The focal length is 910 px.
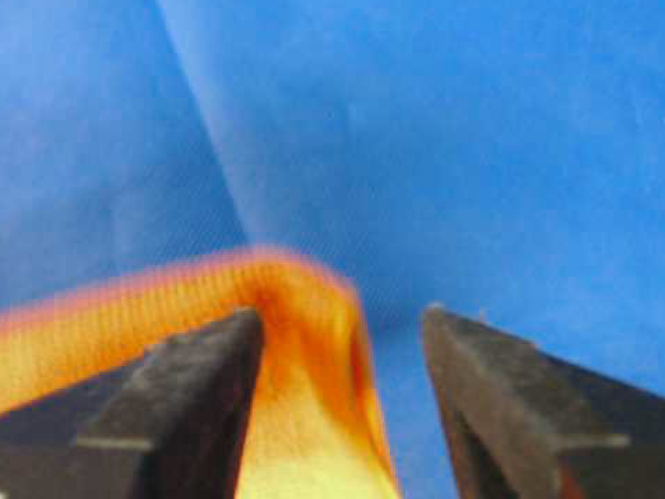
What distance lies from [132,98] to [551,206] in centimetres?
12.1

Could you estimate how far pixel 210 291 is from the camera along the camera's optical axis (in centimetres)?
24.4

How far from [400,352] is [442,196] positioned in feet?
0.15

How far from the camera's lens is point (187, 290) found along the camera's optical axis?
244 mm

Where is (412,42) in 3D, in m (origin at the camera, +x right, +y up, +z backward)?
(0.023, 0.060, -0.265)

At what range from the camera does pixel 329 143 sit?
0.26 meters

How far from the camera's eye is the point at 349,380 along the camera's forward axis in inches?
9.54

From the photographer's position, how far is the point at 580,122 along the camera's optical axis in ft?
0.87

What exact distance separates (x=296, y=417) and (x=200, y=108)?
0.09 m

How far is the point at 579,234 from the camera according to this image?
257 mm

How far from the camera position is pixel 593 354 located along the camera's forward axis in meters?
0.25

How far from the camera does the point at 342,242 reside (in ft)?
0.82

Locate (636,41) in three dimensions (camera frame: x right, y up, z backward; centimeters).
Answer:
(9.2, 6.3, -27.6)

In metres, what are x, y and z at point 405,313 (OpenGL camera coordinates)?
(0.020, -0.018, -0.247)

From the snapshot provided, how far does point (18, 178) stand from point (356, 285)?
9.6 centimetres

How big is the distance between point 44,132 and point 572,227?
0.15 metres

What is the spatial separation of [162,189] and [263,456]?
7.7 centimetres

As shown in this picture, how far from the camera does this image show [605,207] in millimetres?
261
